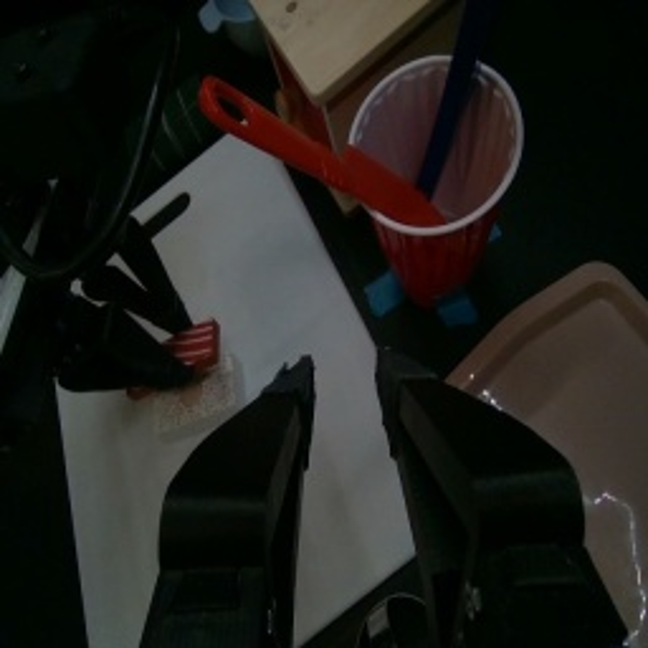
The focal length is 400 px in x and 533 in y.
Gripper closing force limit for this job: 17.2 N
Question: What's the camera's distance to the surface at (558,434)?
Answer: About 26.1 cm.

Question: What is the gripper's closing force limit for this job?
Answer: The closing force limit is 17.2 N.

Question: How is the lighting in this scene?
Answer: Dim, with dark surroundings

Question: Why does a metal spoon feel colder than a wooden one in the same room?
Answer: Metal conducts heat away from your hand faster than wood does.

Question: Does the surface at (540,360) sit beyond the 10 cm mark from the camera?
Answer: Yep.

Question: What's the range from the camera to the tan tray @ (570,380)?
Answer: About 26.9 cm.

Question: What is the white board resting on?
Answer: A dark, nearly black surface

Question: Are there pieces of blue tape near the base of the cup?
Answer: Yes, there are

